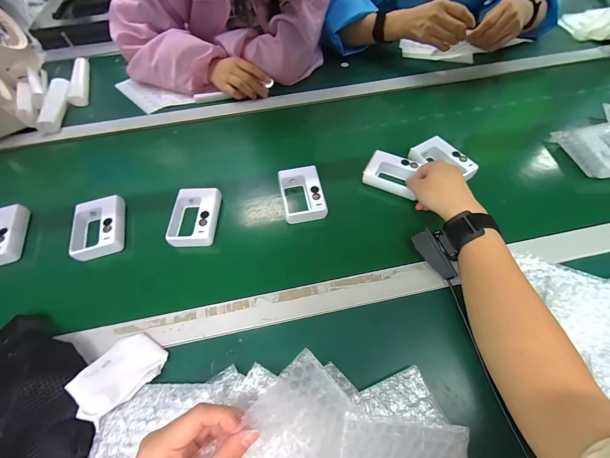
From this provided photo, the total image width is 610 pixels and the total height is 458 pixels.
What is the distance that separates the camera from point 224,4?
0.56 metres

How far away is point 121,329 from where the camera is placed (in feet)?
1.11

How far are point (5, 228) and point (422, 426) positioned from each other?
605mm

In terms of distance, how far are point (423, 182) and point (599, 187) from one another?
0.33 m

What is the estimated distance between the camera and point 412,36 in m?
0.55

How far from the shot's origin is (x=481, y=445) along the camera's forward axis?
283mm

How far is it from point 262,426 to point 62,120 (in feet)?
2.26

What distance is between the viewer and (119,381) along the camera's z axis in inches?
11.49

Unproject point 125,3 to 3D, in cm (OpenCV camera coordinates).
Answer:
(-36.2, -45.5, 54.4)

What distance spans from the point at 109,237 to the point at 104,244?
0.038 ft

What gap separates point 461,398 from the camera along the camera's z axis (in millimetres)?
293

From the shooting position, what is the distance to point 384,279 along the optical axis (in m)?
0.37

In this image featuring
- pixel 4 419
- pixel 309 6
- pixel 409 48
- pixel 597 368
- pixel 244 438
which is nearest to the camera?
pixel 244 438

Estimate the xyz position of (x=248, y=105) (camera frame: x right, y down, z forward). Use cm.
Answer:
(-12.6, -27.7, 60.3)

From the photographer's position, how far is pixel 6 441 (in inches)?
9.86

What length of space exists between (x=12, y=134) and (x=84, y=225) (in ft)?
1.03

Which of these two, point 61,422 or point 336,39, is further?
point 336,39

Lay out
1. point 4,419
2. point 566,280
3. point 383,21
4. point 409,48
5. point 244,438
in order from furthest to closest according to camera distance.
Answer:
1. point 409,48
2. point 383,21
3. point 566,280
4. point 4,419
5. point 244,438

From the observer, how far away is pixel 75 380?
280mm

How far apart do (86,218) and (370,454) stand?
49.4cm

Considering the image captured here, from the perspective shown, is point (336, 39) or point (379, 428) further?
point (336, 39)

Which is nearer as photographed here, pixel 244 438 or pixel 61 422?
pixel 244 438

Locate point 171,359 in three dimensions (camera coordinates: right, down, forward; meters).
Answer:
(-0.160, 0.156, 0.322)
